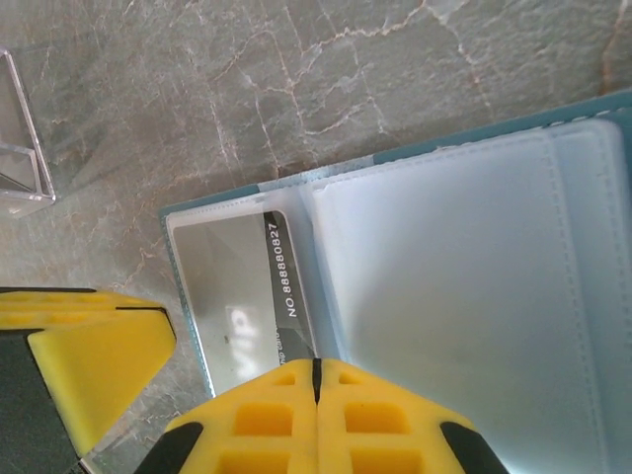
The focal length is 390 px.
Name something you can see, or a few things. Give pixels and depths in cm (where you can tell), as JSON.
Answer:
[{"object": "wide frosted sleeve", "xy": [465, 295], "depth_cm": 7.9}, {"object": "clear plastic box", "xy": [20, 128]}]

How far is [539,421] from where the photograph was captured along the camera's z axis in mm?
77

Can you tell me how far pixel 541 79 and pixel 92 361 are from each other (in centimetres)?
12.5

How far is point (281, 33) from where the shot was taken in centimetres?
10.3

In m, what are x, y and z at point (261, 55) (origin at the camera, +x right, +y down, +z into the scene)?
(-0.017, -0.051, 0.109)

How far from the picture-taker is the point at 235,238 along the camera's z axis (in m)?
0.118

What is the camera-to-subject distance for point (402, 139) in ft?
0.291

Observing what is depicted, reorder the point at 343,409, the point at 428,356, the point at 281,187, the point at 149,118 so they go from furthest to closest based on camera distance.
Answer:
the point at 149,118
the point at 281,187
the point at 428,356
the point at 343,409

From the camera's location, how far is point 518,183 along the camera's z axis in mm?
70

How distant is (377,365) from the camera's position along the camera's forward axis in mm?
98

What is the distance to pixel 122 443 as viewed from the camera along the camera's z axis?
29.0 cm

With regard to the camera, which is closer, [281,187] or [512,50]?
[512,50]

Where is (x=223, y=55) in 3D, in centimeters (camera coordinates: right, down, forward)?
(-3.0, -5.5, 11.9)

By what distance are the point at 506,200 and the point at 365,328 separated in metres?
0.046

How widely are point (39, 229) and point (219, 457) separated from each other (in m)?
0.307

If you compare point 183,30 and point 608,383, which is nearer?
point 608,383

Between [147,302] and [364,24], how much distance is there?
0.373ft

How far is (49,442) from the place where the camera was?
97 millimetres
